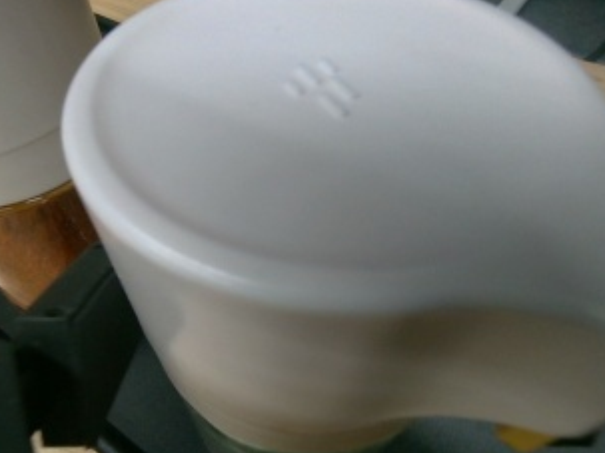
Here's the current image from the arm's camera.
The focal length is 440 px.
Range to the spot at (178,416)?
It's 14.6 centimeters away.
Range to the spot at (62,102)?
It's 8.9 centimeters away.
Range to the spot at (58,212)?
It's 10.6 centimeters away.
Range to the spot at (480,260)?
It's 5.6 centimeters away.
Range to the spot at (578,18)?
It's 160.0 centimeters away.
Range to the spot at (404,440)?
It's 14.8 centimeters away.
